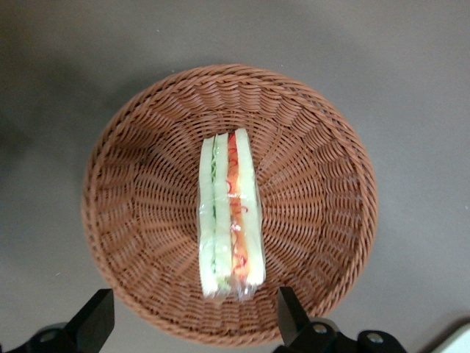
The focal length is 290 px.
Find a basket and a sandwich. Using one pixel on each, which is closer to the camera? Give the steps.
Basket: at (139, 132), depth ≈ 28.6 cm
Sandwich: at (230, 214), depth ≈ 23.2 cm
Depths: 23.2 < 28.6
Answer: sandwich
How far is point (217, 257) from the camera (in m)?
0.217
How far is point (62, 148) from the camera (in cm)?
32.5
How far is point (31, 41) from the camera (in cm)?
30.0
